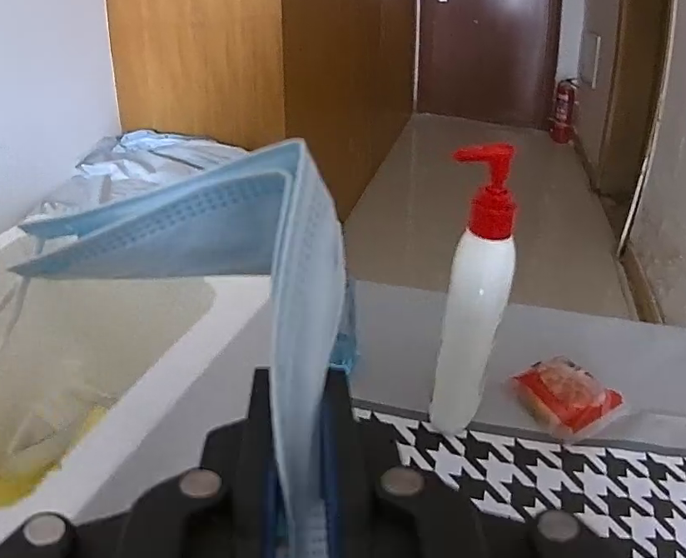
more distant: the surface at [585, 288] or the surface at [57, 336] ... the surface at [585, 288]
the surface at [602, 61]/the surface at [32, 191] closer to camera ... the surface at [32, 191]
nearest to cam (the surface at [117, 431]|the surface at [50, 97]) ... the surface at [117, 431]
